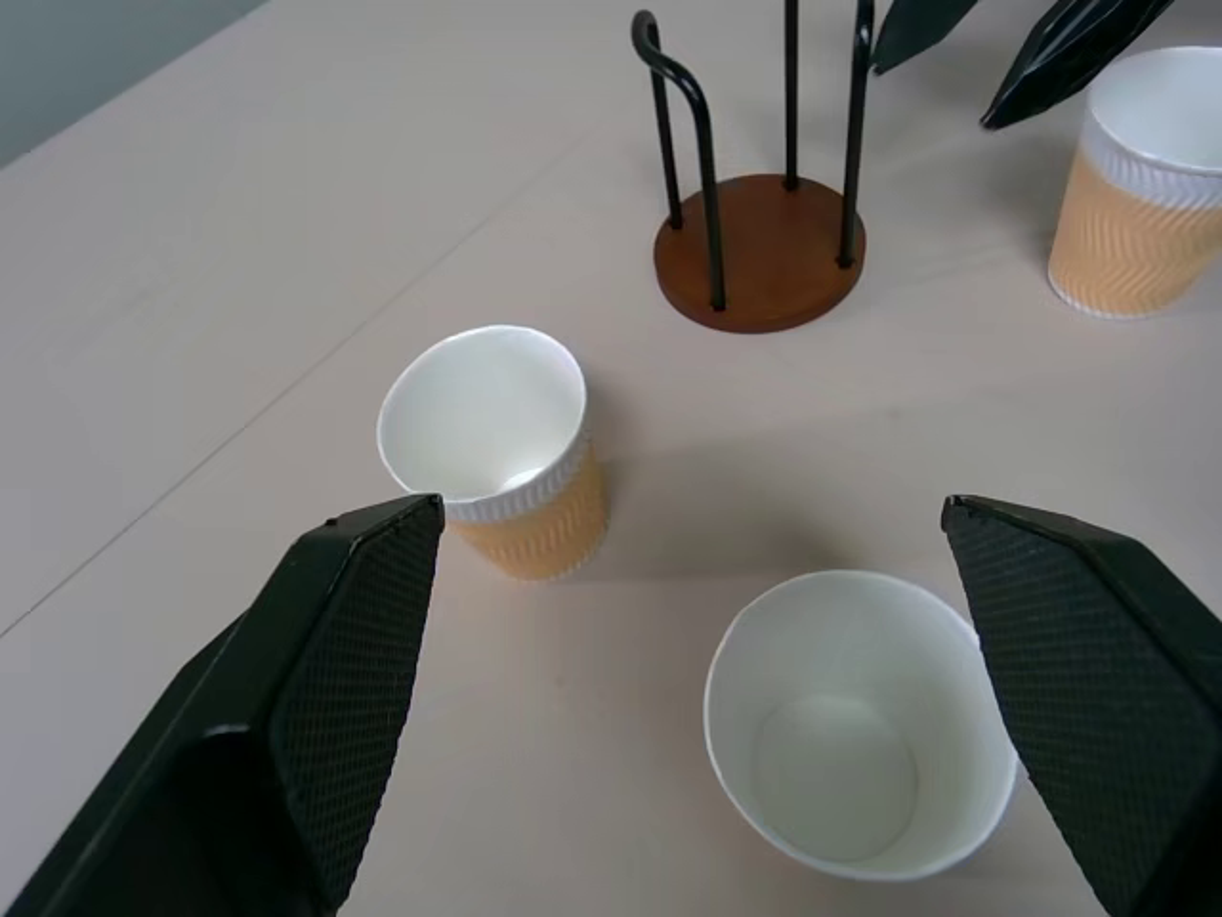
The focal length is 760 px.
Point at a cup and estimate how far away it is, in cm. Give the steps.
Pixel: (482, 421)
Edges: (468, 332), (508, 573)
Size in the image = sqrt((508 - 468)**2 + (573 - 332)**2) = 244 px
Actual size ~ 9.5 cm
Distance from the camera = focal length * actual size / size in the image = 760 * 9.5 / 244 = 29.6 cm
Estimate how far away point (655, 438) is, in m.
0.343
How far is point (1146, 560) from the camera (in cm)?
7.3
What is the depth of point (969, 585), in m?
0.099
